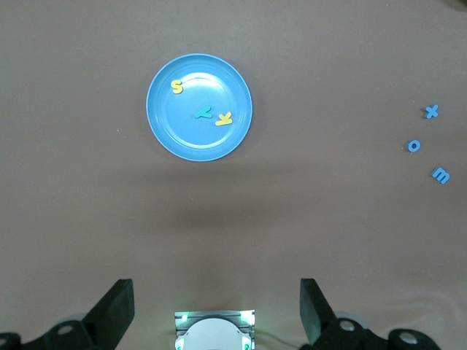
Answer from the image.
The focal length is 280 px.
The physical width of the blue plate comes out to 19.6 cm.
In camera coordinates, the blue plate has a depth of 54.1 cm.
